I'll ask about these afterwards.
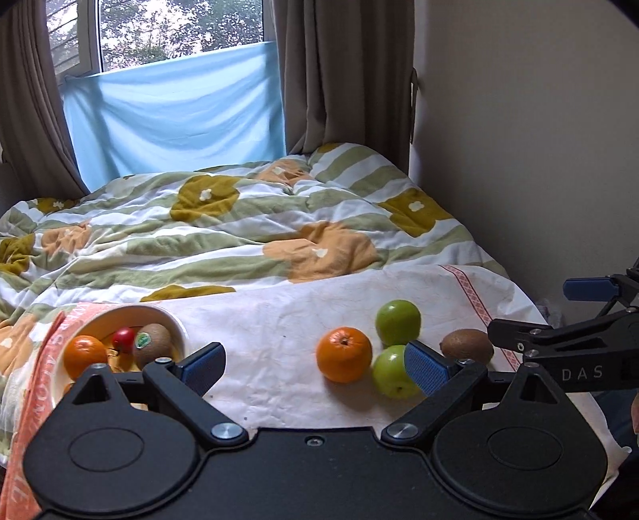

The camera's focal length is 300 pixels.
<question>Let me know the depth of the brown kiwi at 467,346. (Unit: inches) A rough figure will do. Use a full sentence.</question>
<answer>The brown kiwi at 467,346 appears at a camera distance of 11 inches.</answer>
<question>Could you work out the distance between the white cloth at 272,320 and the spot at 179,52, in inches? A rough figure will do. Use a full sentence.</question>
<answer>The 3D distance between the white cloth at 272,320 and the spot at 179,52 comes to 57 inches.</answer>
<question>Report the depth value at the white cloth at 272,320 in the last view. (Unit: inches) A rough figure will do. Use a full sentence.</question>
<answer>The distance from the camera to the white cloth at 272,320 in the last view comes out to 15 inches.</answer>
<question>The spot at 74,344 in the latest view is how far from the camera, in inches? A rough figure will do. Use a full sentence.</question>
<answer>From where the picture was taken, the spot at 74,344 in the latest view is about 10 inches away.</answer>
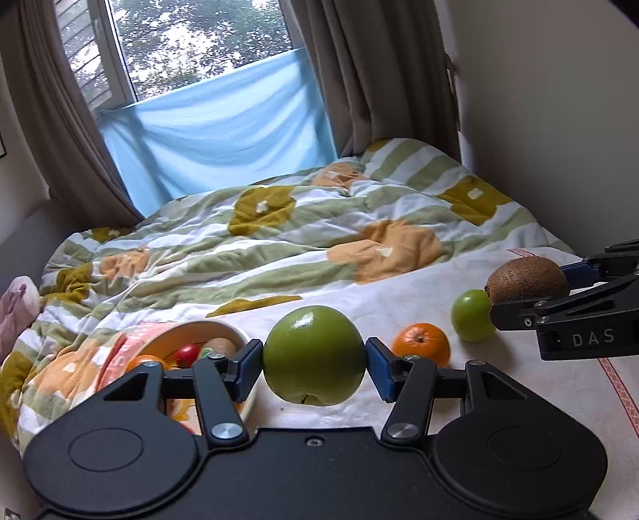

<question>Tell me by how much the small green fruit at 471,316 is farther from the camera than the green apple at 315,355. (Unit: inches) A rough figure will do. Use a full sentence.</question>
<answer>From the camera, the small green fruit at 471,316 is more distant than the green apple at 315,355 by 6 inches.</answer>
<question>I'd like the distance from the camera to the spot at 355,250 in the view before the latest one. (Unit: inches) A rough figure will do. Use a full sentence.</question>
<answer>From the lens, the spot at 355,250 in the view before the latest one is about 30 inches away.</answer>
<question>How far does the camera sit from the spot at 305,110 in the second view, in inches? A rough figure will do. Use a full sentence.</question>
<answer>Along the camera's viewing axis, the spot at 305,110 in the second view is 52 inches out.</answer>
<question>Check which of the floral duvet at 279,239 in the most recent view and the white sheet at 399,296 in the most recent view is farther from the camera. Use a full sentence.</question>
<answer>Out of the floral duvet at 279,239 in the most recent view and the white sheet at 399,296 in the most recent view, the one further from the camera is the floral duvet.</answer>
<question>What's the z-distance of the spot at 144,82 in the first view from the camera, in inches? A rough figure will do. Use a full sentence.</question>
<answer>Seen from the camera, the spot at 144,82 in the first view lies at a depth of 41 inches.</answer>
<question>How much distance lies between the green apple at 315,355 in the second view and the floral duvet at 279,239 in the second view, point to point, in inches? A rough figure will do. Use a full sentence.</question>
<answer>The straight-line distance between the green apple at 315,355 in the second view and the floral duvet at 279,239 in the second view is 30 inches.</answer>
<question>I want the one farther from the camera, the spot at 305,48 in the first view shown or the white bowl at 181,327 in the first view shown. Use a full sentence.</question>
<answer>Seen from the camera, of the spot at 305,48 in the first view shown and the white bowl at 181,327 in the first view shown the further one is the spot at 305,48 in the first view shown.</answer>
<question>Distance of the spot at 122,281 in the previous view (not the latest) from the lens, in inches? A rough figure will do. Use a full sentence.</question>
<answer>Relative to the camera, the spot at 122,281 in the previous view (not the latest) sits at a depth of 28 inches.</answer>
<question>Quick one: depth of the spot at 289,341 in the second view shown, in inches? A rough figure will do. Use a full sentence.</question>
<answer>Seen from the camera, the spot at 289,341 in the second view shown lies at a depth of 5 inches.</answer>
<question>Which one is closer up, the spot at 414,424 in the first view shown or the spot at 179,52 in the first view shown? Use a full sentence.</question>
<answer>Comparing the spot at 414,424 in the first view shown with the spot at 179,52 in the first view shown, the nearer to the camera is the spot at 414,424 in the first view shown.</answer>
